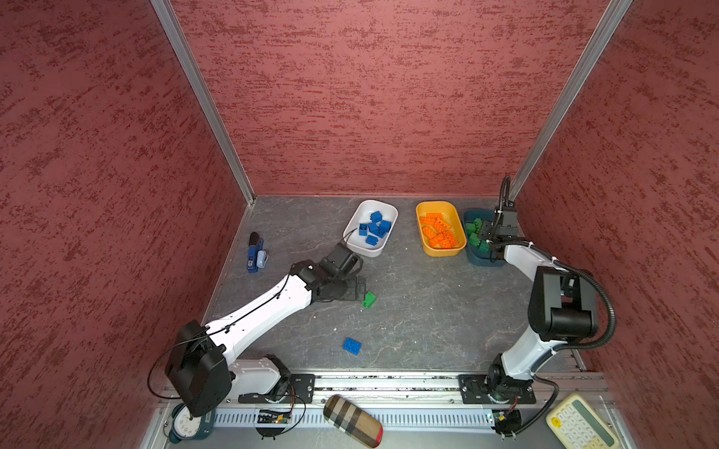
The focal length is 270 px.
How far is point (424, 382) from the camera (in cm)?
77.2
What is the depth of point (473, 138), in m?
1.042
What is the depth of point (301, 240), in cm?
108.8
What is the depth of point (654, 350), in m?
0.639
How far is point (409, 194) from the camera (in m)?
1.267
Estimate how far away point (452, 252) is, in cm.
103.4
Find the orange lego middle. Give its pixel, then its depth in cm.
(439, 243), 107.9 cm
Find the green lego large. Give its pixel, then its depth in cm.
(368, 298), 90.4 cm
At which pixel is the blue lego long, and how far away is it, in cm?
(376, 215), 114.2 cm
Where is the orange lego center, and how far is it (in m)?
(427, 229), 1.098 m
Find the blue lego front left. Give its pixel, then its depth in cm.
(351, 345), 81.2 cm
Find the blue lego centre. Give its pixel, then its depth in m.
(384, 226), 1.097 m
